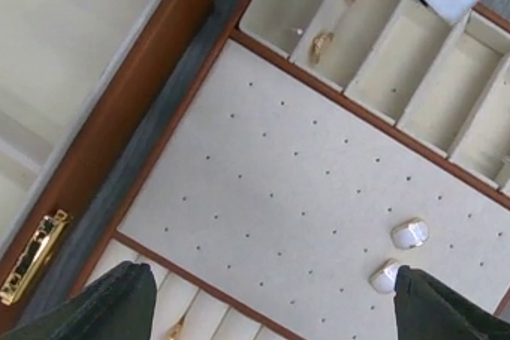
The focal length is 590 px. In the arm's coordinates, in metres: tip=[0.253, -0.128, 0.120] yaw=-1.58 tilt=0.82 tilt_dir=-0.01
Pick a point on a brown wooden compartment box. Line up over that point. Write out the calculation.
Brown wooden compartment box: pixel (0, 23)
Going straight down, the gripper lands at: (275, 239)
Error right in the picture ~ -0.113 m
Error up in the picture ~ 0.087 m
Picture right, in the arm's axes = (cos(yaw), sin(yaw)) = (cos(-1.58), sin(-1.58)) = (-0.009, -1.000)
Picture up, in the arm's axes = (-sin(yaw), cos(yaw)) = (1.000, -0.009)
Move = error right * picture right + error up * picture up = -0.113 * (-0.009, -1.000) + 0.087 * (1.000, -0.009) = (0.088, 0.112) m
New position = tip + move = (0.253, -0.128) + (0.088, 0.112) = (0.341, -0.016) m
Length of the move = sqrt(0.088**2 + 0.112**2) = 0.142 m
Lined up before moving (within 0.02 m)? 0.142 >= 0.02, so no
